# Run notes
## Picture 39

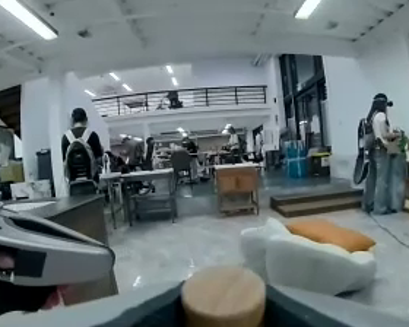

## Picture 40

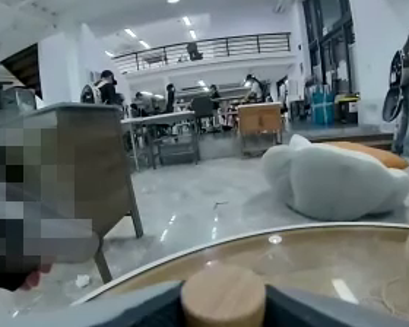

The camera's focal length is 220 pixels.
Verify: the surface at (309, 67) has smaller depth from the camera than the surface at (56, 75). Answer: no
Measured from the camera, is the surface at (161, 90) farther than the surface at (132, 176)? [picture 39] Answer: yes
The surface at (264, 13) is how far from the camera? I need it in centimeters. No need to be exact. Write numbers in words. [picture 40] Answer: five hundred ninety-nine centimetres
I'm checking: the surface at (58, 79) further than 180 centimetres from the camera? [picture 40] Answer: yes
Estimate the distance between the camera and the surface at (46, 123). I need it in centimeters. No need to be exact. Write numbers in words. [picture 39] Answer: three hundred sixty centimetres
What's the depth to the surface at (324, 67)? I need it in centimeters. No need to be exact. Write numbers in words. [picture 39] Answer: four hundred thirty-nine centimetres
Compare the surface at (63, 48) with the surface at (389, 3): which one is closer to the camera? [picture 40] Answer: the surface at (389, 3)
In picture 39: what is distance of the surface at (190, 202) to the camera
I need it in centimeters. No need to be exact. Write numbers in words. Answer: three hundred fifty-five centimetres
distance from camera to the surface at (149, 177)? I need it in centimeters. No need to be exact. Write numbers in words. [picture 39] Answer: three hundred twenty-six centimetres
